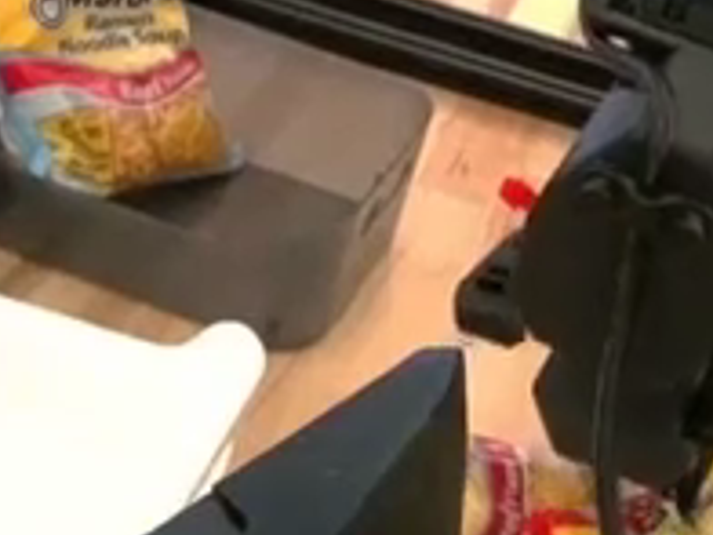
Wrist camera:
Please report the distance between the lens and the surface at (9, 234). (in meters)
about 0.599 m

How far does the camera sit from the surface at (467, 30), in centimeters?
about 79.7 cm

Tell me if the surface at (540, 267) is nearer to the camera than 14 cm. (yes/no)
no

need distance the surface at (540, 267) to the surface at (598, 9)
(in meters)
about 0.079 m

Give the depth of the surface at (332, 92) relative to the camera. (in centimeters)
about 66.9 cm

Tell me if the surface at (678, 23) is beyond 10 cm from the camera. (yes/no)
yes

